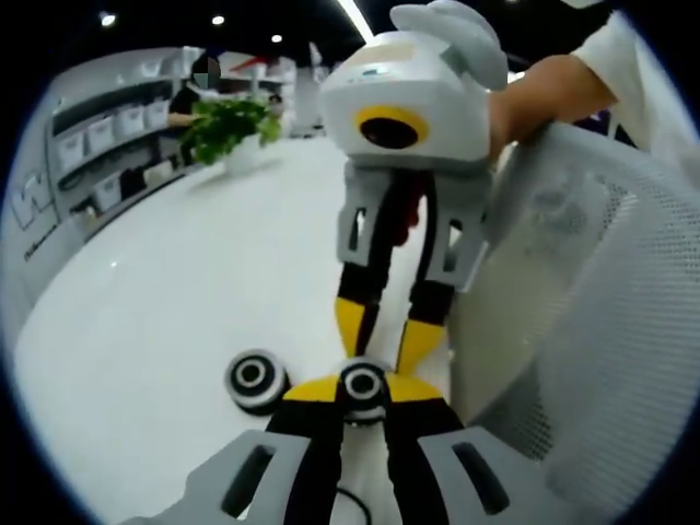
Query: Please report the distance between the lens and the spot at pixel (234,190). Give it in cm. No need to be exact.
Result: Somewhere near 53 centimeters.
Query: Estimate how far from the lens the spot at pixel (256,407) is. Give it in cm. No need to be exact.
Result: Its depth is about 11 centimeters.
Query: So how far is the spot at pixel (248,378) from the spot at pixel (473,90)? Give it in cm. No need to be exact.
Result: It's about 19 centimeters.
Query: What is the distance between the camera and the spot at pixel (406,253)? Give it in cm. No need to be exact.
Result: 26 centimeters or so.
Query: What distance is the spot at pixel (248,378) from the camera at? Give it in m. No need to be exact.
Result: I'd say 0.12 meters.
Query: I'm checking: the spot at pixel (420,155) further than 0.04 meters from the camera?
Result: yes
